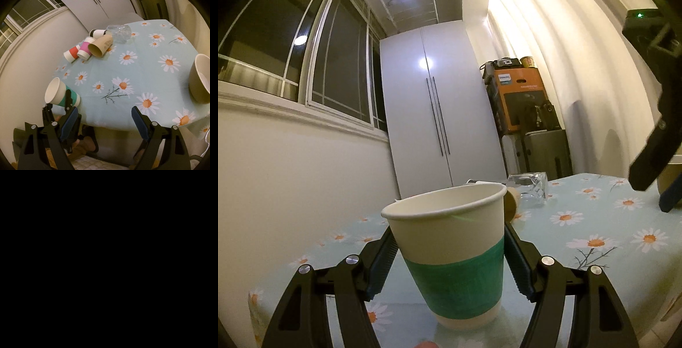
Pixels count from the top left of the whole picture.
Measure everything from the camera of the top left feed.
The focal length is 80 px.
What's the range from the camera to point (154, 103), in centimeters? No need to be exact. 14
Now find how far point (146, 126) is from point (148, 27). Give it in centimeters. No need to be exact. 41
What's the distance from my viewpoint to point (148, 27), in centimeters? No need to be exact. 26
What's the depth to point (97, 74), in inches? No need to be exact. 10
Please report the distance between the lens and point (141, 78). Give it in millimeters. 184
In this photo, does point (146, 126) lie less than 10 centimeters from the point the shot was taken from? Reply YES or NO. YES
